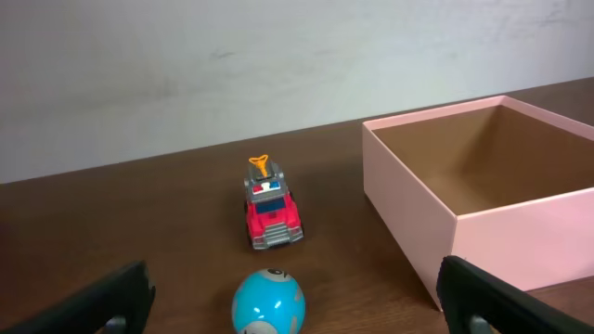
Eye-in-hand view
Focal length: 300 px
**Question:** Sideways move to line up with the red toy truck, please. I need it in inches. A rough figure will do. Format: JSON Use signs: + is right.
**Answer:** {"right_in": -1}

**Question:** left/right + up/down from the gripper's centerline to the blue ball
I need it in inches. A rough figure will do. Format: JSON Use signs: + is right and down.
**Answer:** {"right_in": -1, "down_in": 5}

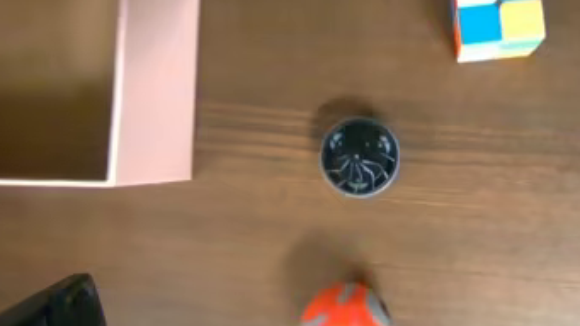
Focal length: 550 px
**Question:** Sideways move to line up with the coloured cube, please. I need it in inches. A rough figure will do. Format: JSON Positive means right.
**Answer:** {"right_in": 3}

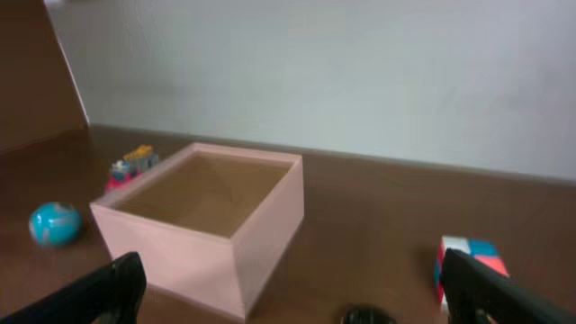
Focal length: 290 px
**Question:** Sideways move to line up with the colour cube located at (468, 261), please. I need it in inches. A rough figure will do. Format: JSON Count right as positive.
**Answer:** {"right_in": 2}

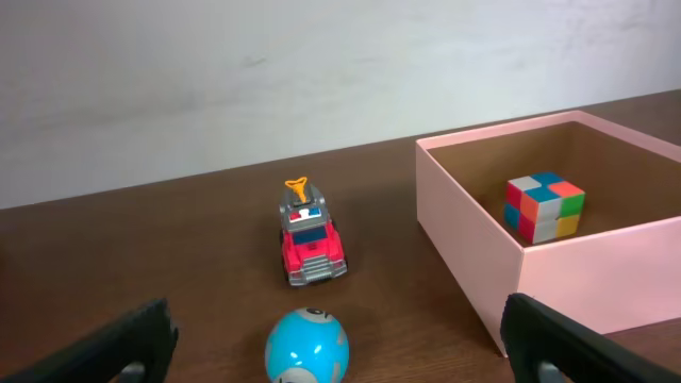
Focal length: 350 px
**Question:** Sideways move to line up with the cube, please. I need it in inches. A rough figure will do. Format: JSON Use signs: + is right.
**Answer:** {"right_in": 8}

